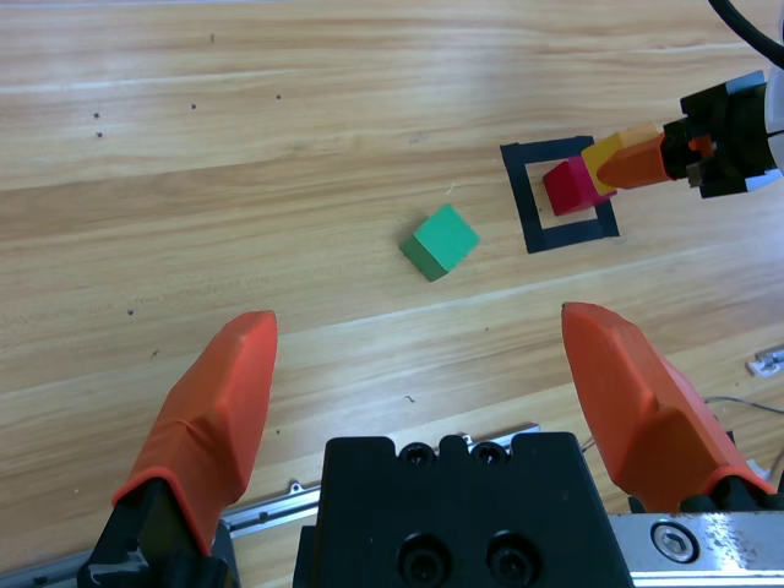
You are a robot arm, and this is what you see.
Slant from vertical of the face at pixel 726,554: 39°
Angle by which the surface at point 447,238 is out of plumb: 89°
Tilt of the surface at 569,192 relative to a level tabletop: 89°
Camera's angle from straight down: 17°
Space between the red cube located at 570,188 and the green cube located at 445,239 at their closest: 103 millimeters
